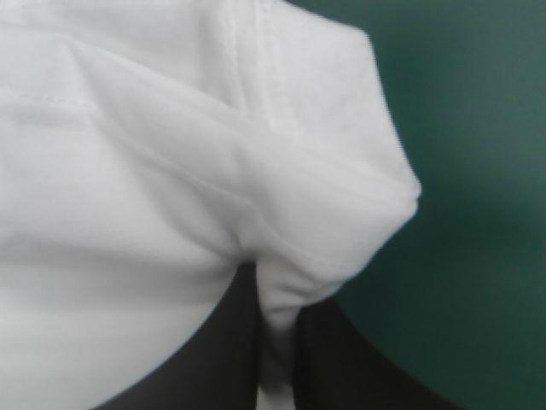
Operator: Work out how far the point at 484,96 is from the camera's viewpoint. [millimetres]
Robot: 110 mm.
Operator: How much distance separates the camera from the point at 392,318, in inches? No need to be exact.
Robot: 5 in.
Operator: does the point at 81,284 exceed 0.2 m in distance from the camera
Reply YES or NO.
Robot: NO.
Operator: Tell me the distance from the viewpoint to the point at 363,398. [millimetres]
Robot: 62 mm.
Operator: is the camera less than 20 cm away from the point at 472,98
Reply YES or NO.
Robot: YES.
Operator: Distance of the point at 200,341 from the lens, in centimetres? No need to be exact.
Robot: 8 cm.
